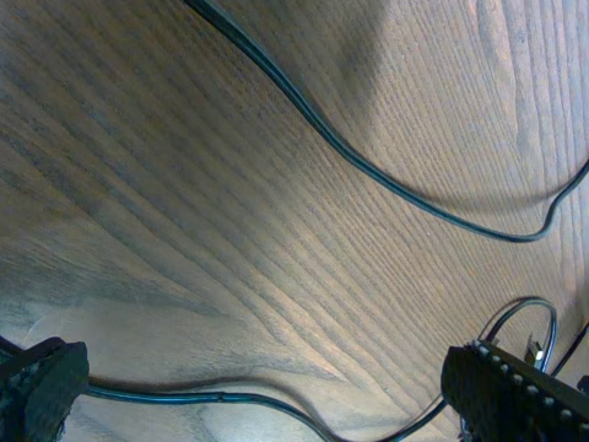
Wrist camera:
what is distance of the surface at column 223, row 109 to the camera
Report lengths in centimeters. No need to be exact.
About 14 cm
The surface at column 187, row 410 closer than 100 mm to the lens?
No
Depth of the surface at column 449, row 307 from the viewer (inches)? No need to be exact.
About 11 in
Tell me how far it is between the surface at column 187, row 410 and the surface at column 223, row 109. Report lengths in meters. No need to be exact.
About 0.13 m
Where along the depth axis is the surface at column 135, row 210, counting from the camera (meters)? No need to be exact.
About 0.13 m
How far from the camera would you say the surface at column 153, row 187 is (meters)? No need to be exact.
About 0.13 m
